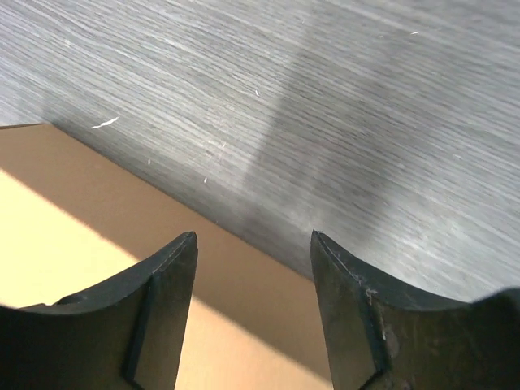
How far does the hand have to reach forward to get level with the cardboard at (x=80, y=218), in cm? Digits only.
1.3

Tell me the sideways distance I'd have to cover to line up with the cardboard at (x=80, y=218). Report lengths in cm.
left by 8.7

